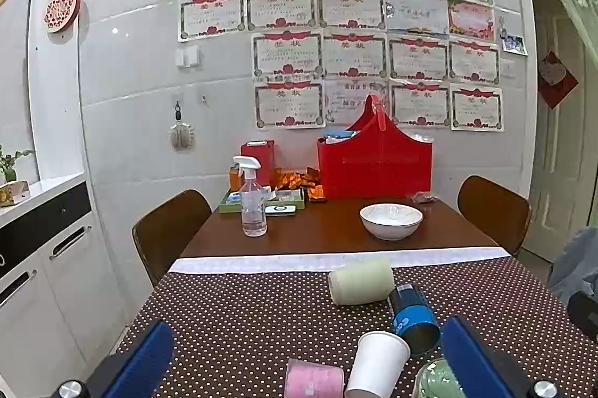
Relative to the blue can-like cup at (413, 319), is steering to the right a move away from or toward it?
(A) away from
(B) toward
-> B
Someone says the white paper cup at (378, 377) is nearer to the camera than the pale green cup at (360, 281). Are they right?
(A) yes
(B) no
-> A
